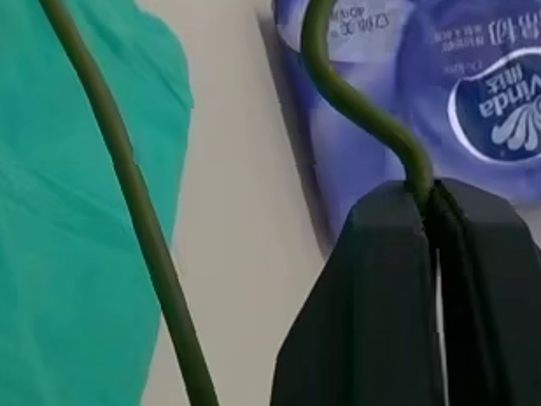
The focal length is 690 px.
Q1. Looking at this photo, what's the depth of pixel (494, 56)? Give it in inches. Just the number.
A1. 21.9

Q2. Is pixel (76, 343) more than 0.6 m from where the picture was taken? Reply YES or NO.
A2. NO

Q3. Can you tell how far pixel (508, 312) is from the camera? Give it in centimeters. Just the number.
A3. 6.7

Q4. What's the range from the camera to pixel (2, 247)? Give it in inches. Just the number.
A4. 9.8

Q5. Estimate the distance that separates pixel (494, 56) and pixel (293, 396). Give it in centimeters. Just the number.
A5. 54.2

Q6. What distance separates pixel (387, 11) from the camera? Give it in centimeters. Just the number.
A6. 57.6

